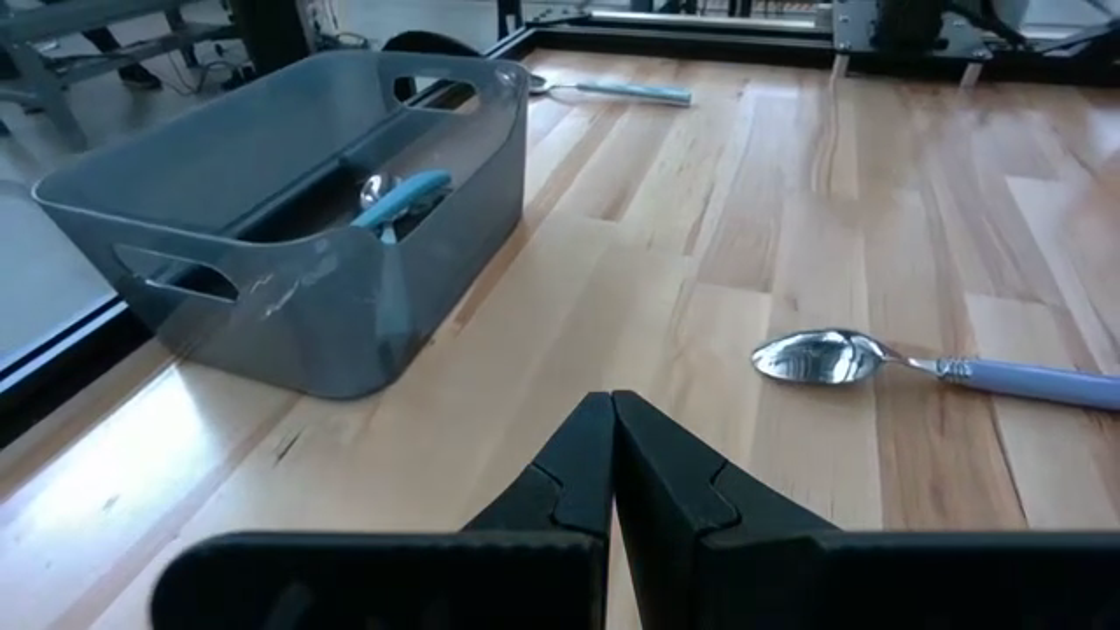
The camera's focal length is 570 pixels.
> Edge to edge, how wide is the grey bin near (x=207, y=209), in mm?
195 mm
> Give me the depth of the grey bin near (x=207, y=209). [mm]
294 mm
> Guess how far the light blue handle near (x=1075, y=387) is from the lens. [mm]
217 mm
